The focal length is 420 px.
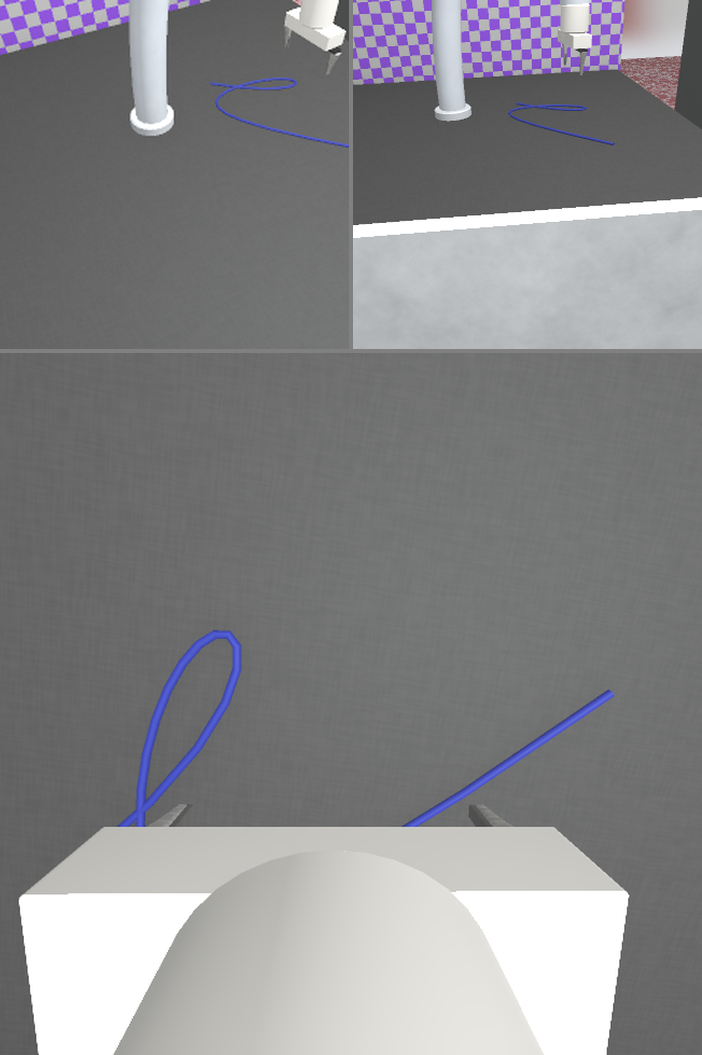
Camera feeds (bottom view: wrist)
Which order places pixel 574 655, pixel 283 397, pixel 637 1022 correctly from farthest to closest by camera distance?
pixel 637 1022, pixel 574 655, pixel 283 397

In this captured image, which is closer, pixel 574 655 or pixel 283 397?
pixel 283 397

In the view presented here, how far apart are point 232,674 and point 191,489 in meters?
0.108

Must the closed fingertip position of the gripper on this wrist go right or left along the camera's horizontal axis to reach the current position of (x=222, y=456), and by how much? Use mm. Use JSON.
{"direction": "left", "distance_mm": 66}

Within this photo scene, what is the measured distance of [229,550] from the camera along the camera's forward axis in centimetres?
24.5

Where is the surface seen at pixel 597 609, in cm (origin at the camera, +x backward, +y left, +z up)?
(-25.6, -15.1, 5.8)

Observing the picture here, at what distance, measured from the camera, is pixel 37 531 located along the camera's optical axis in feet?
0.790

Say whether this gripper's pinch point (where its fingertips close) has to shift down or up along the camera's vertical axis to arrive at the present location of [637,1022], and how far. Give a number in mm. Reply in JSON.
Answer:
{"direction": "down", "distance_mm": 204}

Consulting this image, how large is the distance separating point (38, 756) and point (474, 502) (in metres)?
0.312

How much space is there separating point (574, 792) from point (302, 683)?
0.195 meters

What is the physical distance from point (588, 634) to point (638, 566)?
0.158ft

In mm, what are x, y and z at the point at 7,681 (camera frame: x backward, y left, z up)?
(-257, 212, 14)

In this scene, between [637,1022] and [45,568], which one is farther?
[637,1022]

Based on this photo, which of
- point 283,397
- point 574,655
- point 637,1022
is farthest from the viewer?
point 637,1022

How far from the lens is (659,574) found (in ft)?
0.830

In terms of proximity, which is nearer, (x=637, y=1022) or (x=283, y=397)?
(x=283, y=397)

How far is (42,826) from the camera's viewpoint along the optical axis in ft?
0.906

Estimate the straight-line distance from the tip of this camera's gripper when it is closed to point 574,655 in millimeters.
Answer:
195

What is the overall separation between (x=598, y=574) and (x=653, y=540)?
37 millimetres

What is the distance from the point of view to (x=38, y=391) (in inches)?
8.94

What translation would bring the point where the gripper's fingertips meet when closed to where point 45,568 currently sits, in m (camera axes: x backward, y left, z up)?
(-0.092, 0.173, 0.119)

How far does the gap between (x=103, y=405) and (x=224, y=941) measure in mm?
289

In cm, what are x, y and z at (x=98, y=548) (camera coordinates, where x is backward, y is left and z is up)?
(-24.3, 14.7, 9.1)

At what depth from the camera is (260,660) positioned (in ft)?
0.846

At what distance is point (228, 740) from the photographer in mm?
267

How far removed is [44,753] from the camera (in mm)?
267

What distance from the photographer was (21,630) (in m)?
0.252
